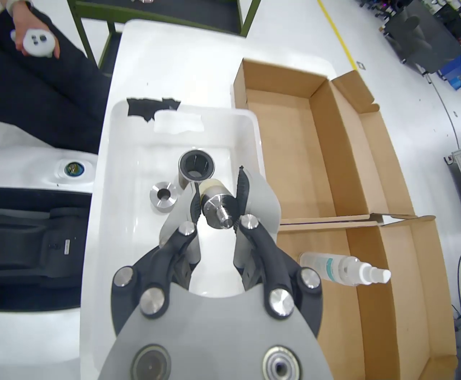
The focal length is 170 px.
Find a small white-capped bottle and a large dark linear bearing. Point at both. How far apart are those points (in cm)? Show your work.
Small white-capped bottle: pixel (349, 271), depth: about 21.0 cm
Large dark linear bearing: pixel (196, 164), depth: about 26.4 cm
Offset in the image plane: about 25.0 cm
Depth offset = 26.4 - 21.0 = 5.4 cm
Distance = sqrt(offset in the image plane^2 + depth offset^2) = sqrt(25.0^2 + 5.4^2) = 25.6 cm
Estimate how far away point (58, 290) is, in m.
0.45
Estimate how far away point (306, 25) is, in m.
1.65
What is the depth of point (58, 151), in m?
0.49
